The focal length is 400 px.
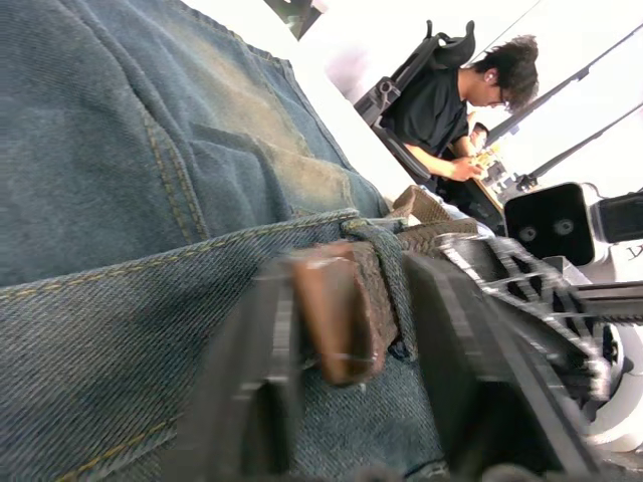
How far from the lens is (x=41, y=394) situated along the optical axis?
8.4cm

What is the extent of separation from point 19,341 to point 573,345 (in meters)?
0.136

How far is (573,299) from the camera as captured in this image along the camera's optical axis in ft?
0.425

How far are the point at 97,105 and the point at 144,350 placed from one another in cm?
10.1

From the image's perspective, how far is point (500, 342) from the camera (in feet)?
0.225

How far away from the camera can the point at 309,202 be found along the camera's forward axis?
25.9 centimetres

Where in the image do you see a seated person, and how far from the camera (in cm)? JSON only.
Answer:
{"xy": [452, 111], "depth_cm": 143.6}

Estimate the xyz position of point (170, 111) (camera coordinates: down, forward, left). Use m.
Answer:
(-0.061, 0.188, 0.072)

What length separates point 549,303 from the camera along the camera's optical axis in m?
0.117

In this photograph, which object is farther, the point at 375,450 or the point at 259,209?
the point at 259,209

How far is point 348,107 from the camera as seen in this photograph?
23.52 inches

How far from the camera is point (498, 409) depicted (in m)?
0.064

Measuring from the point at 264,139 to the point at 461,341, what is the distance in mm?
220

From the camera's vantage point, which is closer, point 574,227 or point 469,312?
point 469,312

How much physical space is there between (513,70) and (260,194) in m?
1.379

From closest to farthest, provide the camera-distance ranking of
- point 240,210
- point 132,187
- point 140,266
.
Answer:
1. point 140,266
2. point 132,187
3. point 240,210

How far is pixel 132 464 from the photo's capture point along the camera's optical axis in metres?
0.091

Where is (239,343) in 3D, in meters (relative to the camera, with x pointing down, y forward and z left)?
(0.018, 0.071, 0.015)
